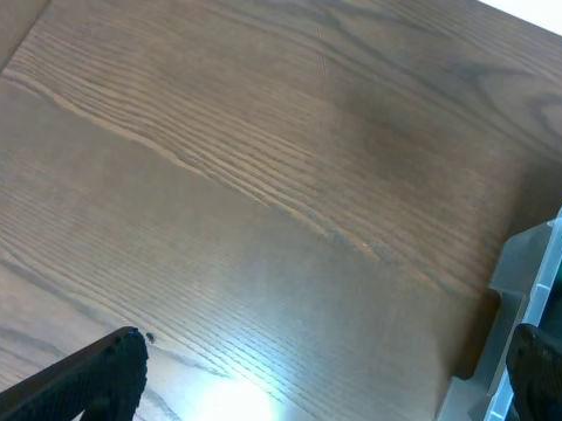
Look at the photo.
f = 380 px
> The point at x=345, y=59 — depth, in centimetres?
46.6
> What's the camera's distance to the point at x=445, y=95, in centimetres?
44.4
> Please report the distance between the lens and the point at x=66, y=110. I need it in centimetres.
49.5
